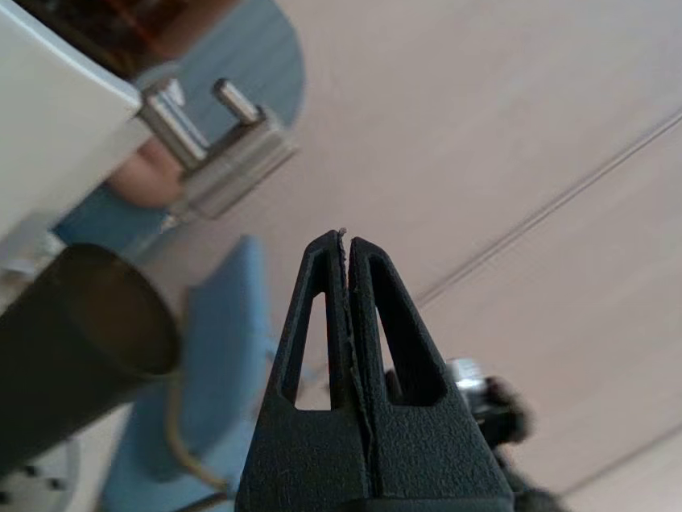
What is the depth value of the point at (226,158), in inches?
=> 8.7
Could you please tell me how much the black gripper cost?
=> I'm afraid the photo can't tell me what the gripper cost.
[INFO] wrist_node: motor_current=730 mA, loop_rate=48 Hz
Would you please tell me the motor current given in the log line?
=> The motor current in the log line is 730 mA.
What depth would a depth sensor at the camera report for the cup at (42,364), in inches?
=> 8.6
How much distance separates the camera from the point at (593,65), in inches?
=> 38.8
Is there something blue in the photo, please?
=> Yes, there is.
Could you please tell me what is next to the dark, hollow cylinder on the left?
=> A blue object with a smooth surface is next to the dark cylinder.
